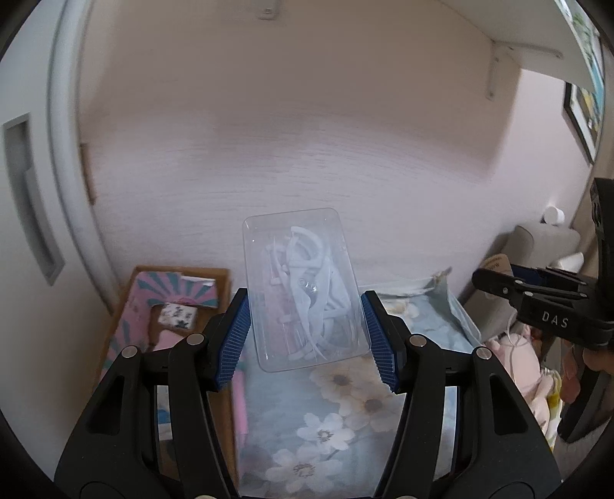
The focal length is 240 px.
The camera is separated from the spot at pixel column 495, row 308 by 0.492m.
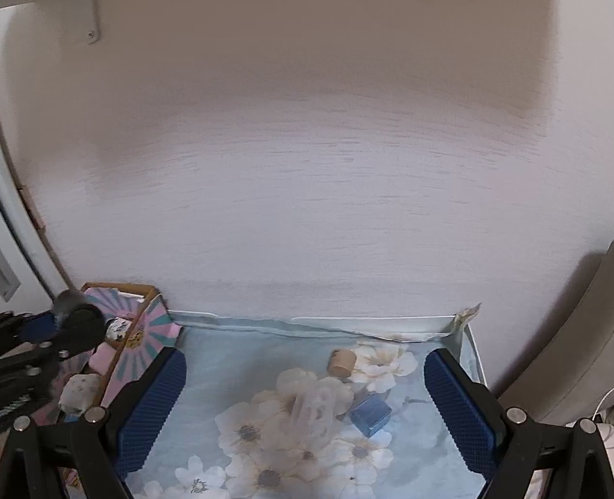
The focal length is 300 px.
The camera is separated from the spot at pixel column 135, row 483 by 0.255m.
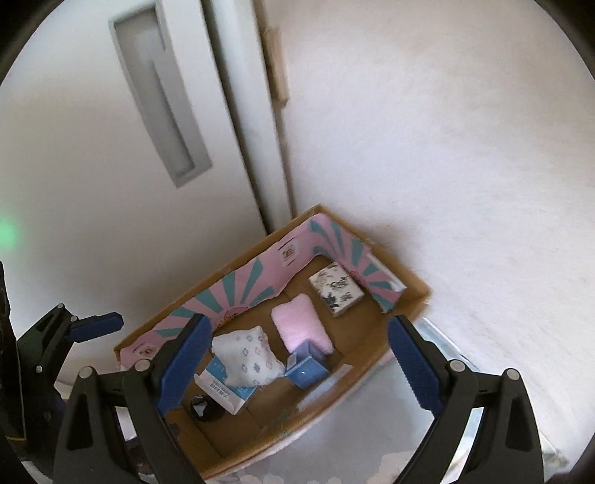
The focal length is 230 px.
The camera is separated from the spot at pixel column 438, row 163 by 0.135m.
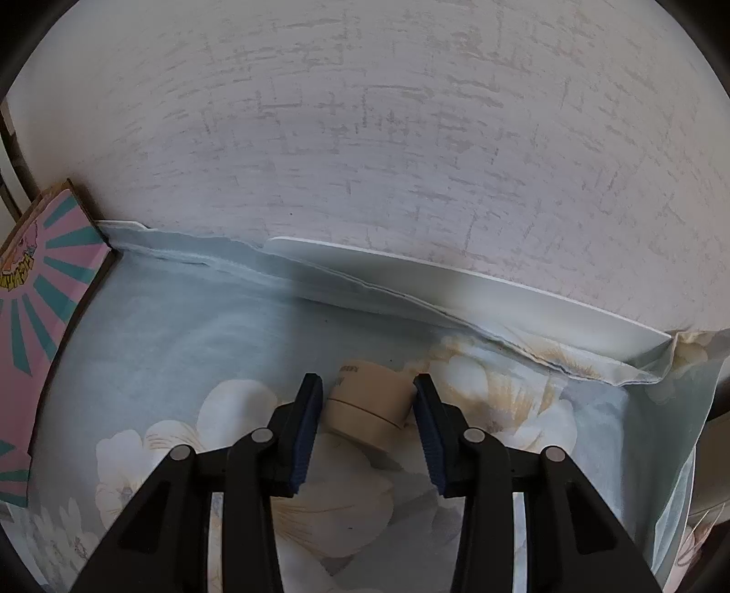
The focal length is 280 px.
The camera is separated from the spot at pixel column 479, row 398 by 0.129m.
